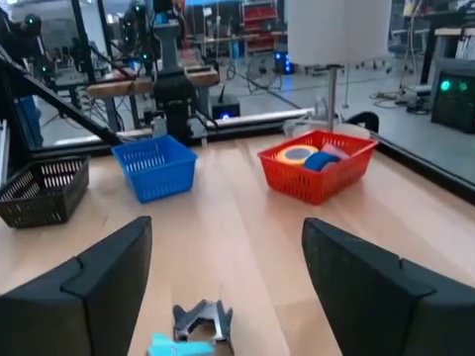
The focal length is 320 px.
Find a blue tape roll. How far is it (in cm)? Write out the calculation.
Pixel: (322, 158)
Opposite edges: (305, 168), (331, 154)
Apparent size = √((331 − 305)² + (168 − 154)²) = 30 px
Real size ≈ 3.9 cm
Depth = focal length × real size ÷ apparent size = 320 × 3.9 ÷ 30 = 41.6 cm
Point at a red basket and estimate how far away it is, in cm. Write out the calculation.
Pixel: (311, 186)
Opposite edges: (269, 185), (376, 143)
Apparent size = √((376 − 269)² + (185 − 143)²) = 115 px
Real size ≈ 16.3 cm
Depth = focal length × real size ÷ apparent size = 320 × 16.3 ÷ 115 = 45.4 cm
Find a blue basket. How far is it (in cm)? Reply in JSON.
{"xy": [145, 158], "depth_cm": 61.1}
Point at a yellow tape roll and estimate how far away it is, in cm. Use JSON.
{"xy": [293, 154], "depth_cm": 47.9}
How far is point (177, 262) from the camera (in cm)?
35.9
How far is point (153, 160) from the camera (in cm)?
61.8
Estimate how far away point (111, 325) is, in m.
0.070
